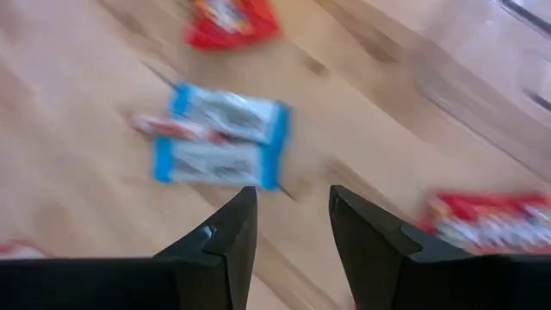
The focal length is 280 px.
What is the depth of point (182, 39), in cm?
22.6
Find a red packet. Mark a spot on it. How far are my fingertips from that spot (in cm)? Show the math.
Where the fingertips would meet: pixel (301, 201), depth ~ 10.9 cm
Red packet: pixel (234, 22), depth ~ 20.5 cm
Forward = object depth - fingertip depth = 20.5 - 10.9 = 9.6 cm
Right of the fingertips ~ -3.9 cm
Down from the fingertips ~ -11.4 cm
Distance = sqrt(forward**2 + right**2 + down**2) = sqrt(9.6**2 + (-3.9)**2 + (-11.4)**2) = 15.4 cm
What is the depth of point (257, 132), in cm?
19.2
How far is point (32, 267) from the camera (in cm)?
3.4
